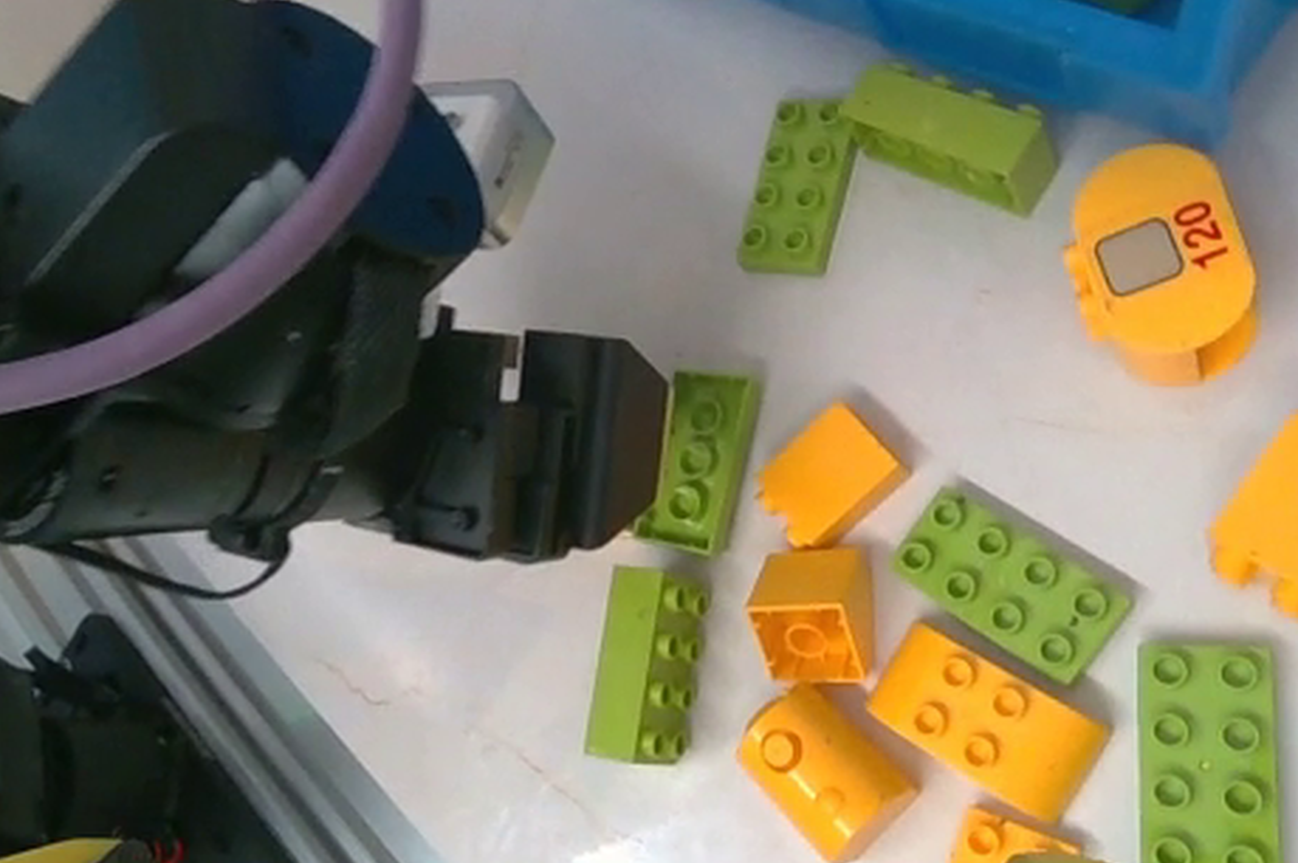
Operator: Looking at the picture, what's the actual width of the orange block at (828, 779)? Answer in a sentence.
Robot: The real-world width of the orange block at (828, 779) is close to 3.3 cm.
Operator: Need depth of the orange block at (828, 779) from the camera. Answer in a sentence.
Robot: The camera sees the orange block at (828, 779) at a depth of 32.5 cm.
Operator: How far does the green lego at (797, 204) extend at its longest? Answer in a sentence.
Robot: Measured end to end, the green lego at (797, 204) is approximately 6.5 cm.
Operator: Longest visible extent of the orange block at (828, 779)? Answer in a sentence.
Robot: The maximum extent of the orange block at (828, 779) is roughly 4.7 cm.
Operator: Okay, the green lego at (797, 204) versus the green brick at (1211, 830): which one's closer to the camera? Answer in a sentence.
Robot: Of the green lego at (797, 204) and the green brick at (1211, 830), the lower depth value goes to the green brick.
